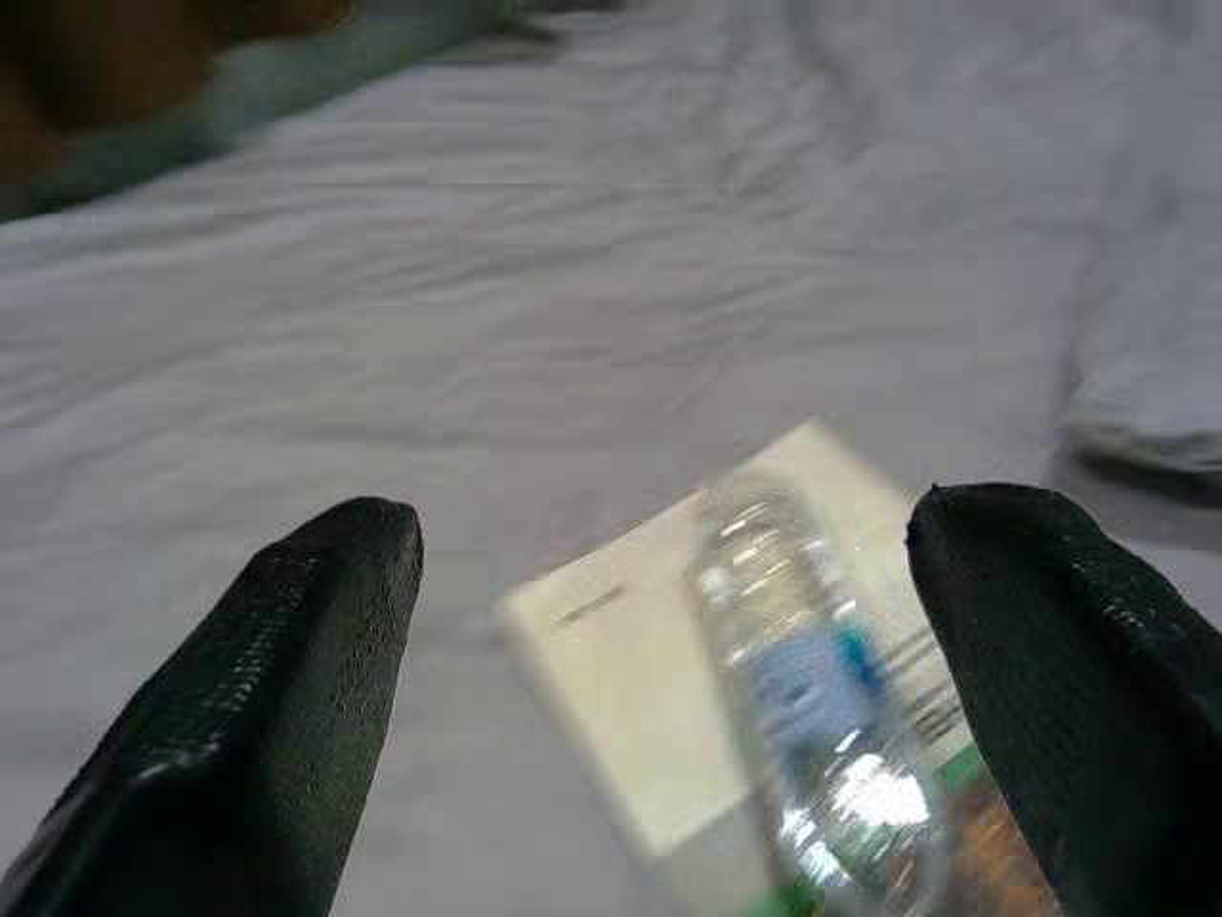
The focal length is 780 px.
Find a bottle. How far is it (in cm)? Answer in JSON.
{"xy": [854, 820], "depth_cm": 27.6}
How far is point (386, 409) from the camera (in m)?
0.507
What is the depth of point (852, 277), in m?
0.531
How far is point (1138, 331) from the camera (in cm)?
38.6
